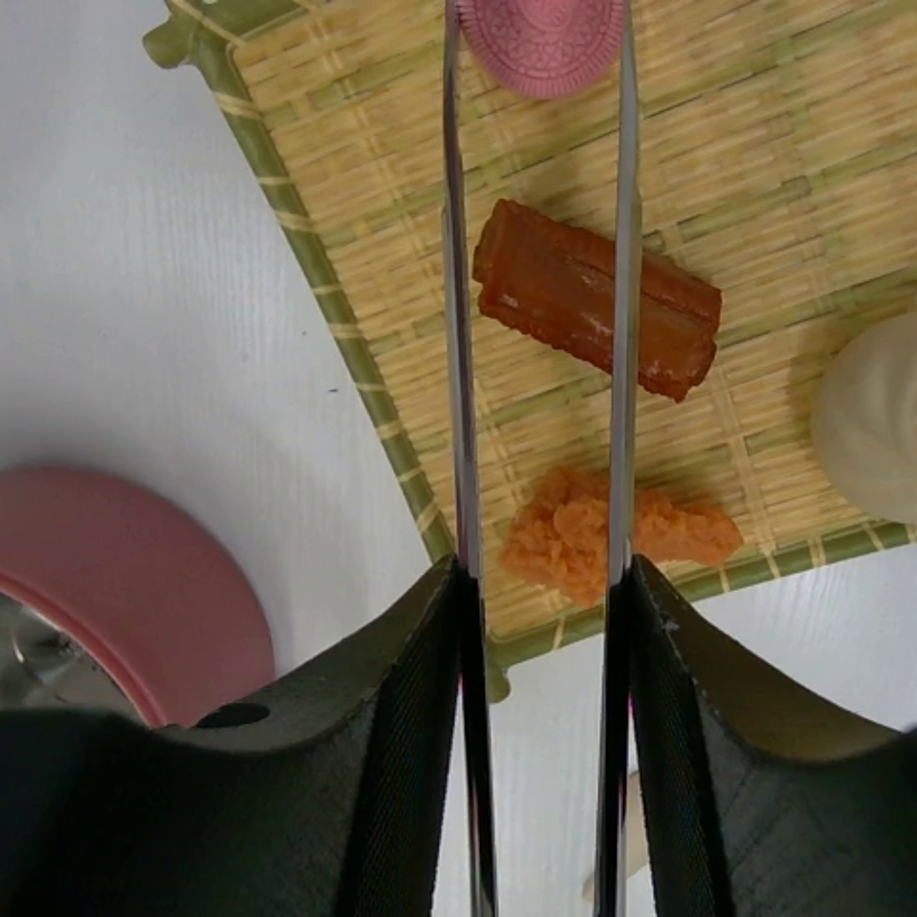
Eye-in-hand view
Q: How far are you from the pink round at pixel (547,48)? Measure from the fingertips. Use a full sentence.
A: The gap between the jaw tips and the pink round at pixel (547,48) is about 137 millimetres.
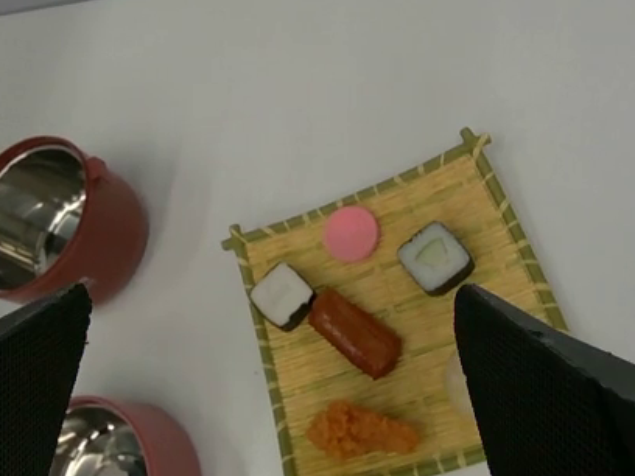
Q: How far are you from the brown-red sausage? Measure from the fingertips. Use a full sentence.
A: The gap between the jaw tips and the brown-red sausage is about 295 millimetres.
